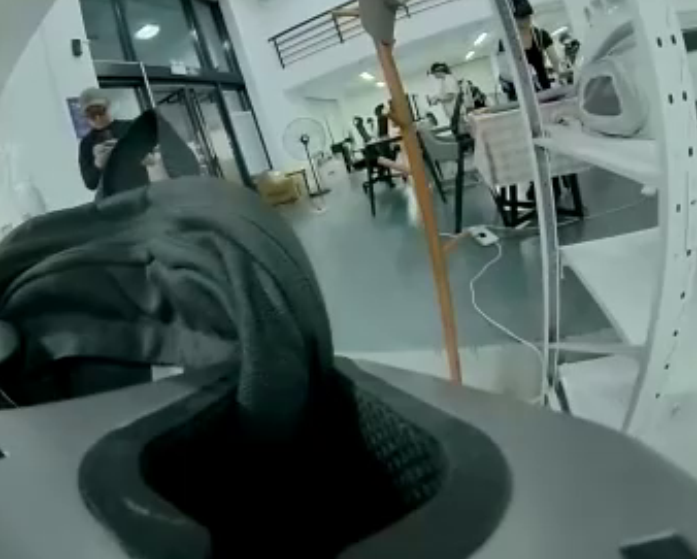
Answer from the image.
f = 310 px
Operator: Please tell me the depth of point <62, 89> as seen from the camera. Measure in centimeters. Just the number.
Robot: 191
Operator: Please tell me the depth of point <572, 151> as seen from the camera. Measure in centimeters. Just the number.
Robot: 53
Operator: Please tell me the depth of point <159, 44> as seen from the camera. Measure in centimeters. Just the number.
Robot: 319
